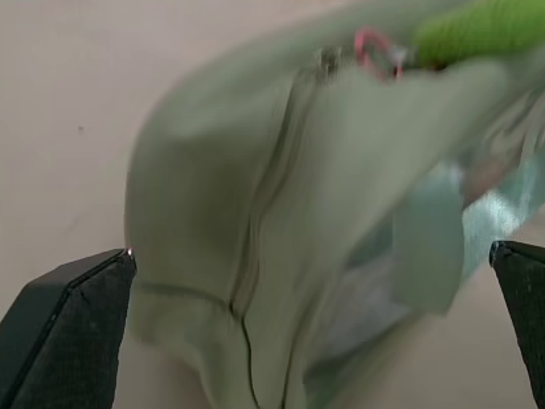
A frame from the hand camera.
- Q: distance between point (306, 327) and point (458, 69) (centimeters)?
- About 8.9cm.
- In this picture, how far from the camera is point (306, 327) (centimeters)?
- The depth is 15.4cm.
- camera to point (33, 397) distance pls
Give it in centimeters.
- It's roughly 6.1cm from the lens.
- What's the distance between point (266, 275) and point (33, 397) (centimeters)?
- Best guess: 9.8cm.
- Give the 3D distance separating point (398, 64) and point (269, 379). Give it in centimeters.
- They're about 10.8cm apart.
- How far is point (398, 64) from where the picture was taken (centimeters)?
- Depth: 16.3cm.
